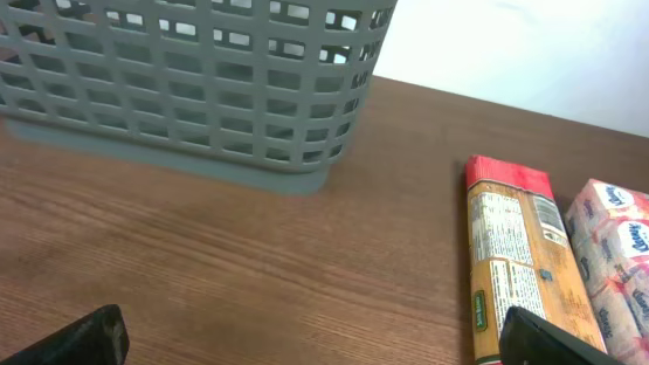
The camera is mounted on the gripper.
(1) Is the long orange-red packet at (517, 270) nearer to the camera than the surface at (568, 339), or the other way round?
Solution: surface at (568, 339)
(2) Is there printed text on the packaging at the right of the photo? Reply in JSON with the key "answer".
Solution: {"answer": "yes"}
(3) I want to know how far the surface at (503, 232) is from the camera. [cm] Just the number.
Solution: 31.6
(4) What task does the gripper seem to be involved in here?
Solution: Probably moving packaged items into a container
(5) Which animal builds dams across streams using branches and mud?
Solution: The beaver
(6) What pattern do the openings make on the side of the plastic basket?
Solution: They form a grid of rows of small, roughly rectangular holes.
(7) I want to know how far the surface at (585, 323) is from the camera. [cm] Just the number.
Solution: 26.2
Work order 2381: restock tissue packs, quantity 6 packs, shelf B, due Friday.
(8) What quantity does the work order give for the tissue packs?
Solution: 6 packs
